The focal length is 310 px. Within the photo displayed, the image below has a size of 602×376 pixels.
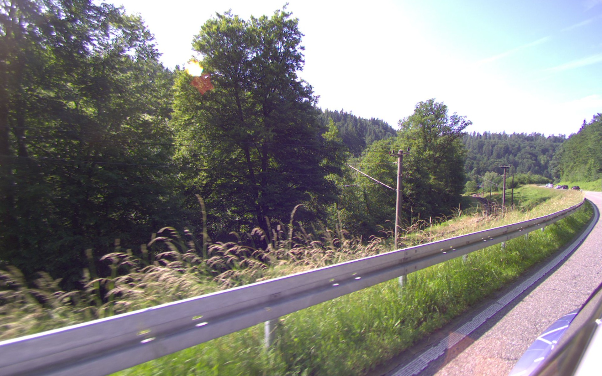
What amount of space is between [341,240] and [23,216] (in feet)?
114

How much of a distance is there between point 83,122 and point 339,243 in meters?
33.3

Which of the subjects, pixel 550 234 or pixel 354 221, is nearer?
pixel 550 234

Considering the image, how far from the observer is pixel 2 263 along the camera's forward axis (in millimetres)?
15446

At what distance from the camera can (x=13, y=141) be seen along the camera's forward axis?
1972cm

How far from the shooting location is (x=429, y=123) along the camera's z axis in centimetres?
7828

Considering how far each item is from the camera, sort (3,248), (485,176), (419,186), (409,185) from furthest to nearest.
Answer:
1. (419,186)
2. (409,185)
3. (485,176)
4. (3,248)

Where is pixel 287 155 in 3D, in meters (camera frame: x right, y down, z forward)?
(-0.99, -2.71, 30.68)

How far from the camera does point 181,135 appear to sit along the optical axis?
33.6 m

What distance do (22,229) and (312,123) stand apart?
83.2ft

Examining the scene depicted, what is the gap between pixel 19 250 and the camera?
51.8ft

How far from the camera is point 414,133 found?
3118 inches

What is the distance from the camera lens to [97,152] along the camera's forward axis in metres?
18.5

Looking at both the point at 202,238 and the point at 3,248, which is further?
the point at 202,238

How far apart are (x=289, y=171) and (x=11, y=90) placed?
21.5 metres

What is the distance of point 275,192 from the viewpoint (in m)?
29.2

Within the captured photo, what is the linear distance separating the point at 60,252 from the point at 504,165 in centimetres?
5207

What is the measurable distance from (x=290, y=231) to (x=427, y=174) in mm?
45904

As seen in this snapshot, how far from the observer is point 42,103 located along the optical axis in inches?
752

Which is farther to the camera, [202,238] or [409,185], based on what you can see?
[409,185]

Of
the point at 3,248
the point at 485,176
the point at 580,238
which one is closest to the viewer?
the point at 580,238

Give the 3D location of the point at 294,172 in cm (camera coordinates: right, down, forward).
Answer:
(-21, -109, 2924)

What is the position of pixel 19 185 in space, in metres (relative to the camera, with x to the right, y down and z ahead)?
(-14.38, 0.04, 16.13)
